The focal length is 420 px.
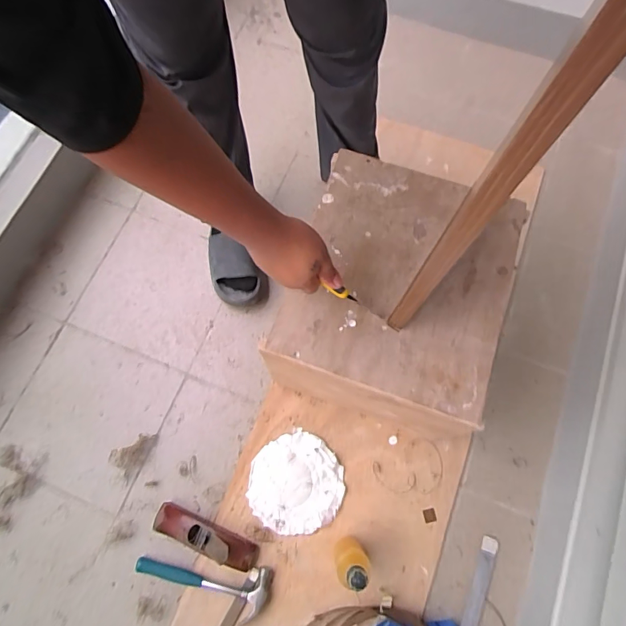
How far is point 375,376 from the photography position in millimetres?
569

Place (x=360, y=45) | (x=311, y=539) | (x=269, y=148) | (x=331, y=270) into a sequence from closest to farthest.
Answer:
(x=331, y=270)
(x=360, y=45)
(x=311, y=539)
(x=269, y=148)

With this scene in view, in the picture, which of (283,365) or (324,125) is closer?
(283,365)

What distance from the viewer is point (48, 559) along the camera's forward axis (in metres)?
0.768

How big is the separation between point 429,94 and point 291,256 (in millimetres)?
848

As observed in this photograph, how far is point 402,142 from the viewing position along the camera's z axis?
41.80 inches

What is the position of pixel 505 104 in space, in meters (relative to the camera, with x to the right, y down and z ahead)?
(0.474, -0.514, 1.042)

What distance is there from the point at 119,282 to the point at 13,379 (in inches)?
11.09

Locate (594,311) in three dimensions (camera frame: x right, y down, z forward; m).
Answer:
(0.566, -0.004, 0.851)

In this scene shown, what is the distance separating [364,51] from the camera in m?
0.648

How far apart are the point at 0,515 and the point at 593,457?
105.8cm

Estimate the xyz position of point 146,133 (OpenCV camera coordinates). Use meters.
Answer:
(-0.140, -0.150, 0.355)

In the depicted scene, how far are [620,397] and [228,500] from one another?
718 millimetres

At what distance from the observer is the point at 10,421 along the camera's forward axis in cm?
83.7

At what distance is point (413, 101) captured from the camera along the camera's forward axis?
3.566ft

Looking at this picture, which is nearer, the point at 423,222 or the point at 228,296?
the point at 423,222

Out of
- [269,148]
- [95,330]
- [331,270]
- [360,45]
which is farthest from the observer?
[269,148]

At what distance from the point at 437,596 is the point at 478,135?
101.5cm

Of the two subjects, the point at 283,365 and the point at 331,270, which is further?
the point at 283,365

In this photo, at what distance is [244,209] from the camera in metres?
0.432

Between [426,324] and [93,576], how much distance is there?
0.744 metres

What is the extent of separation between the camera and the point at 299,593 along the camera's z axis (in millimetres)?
759

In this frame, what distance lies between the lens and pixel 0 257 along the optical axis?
2.776 feet
